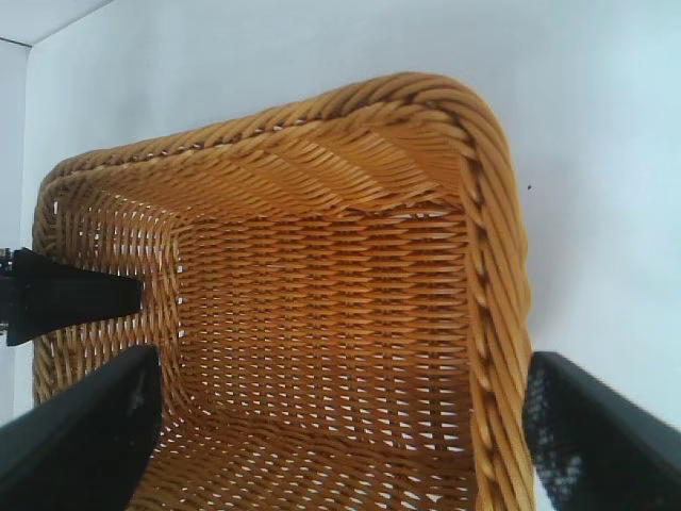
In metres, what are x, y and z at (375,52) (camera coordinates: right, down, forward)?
(0.020, -0.123, 0.353)

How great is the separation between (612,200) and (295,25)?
254mm

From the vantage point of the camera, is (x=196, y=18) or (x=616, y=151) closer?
(x=616, y=151)

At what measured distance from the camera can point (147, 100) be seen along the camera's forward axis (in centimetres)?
50.8

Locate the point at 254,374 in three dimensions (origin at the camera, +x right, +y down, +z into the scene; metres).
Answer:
(-0.062, 0.091, 0.380)

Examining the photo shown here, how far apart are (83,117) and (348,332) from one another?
1.361 ft

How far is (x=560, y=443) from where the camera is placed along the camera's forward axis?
0.346 ft

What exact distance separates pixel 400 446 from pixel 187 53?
1.199ft

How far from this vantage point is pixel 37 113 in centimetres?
64.7

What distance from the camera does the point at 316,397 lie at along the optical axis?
0.34 metres

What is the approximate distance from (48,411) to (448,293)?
0.23 meters

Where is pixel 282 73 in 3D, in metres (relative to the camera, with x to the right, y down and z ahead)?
(-0.045, -0.125, 0.403)

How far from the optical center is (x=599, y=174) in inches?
10.48

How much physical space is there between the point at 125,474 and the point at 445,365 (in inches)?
8.51

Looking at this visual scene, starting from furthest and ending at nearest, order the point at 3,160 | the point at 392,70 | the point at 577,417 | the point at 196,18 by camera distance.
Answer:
1. the point at 3,160
2. the point at 196,18
3. the point at 392,70
4. the point at 577,417

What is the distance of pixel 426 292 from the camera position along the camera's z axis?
0.30 m

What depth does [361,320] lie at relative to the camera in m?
0.33

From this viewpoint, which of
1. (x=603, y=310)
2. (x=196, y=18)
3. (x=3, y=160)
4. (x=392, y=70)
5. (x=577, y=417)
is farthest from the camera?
(x=3, y=160)

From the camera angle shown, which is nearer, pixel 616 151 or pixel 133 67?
pixel 616 151

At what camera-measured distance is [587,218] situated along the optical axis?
26.8cm

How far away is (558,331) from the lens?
272 mm

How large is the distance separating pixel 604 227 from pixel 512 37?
0.11 meters
